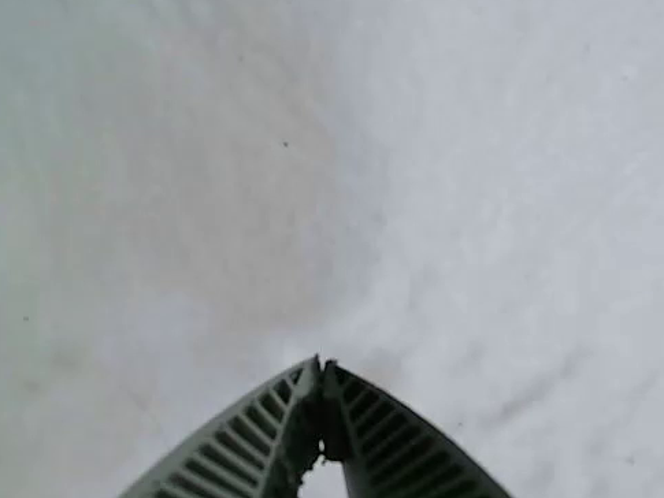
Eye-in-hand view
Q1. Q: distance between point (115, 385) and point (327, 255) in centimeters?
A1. 5.2

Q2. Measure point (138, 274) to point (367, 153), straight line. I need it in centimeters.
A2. 5.3

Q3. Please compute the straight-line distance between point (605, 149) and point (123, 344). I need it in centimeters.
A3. 11.0

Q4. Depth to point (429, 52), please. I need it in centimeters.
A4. 12.6

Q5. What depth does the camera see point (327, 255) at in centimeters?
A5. 13.1

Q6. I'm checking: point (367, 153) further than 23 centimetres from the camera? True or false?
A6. false

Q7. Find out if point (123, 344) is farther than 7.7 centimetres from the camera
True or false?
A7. true

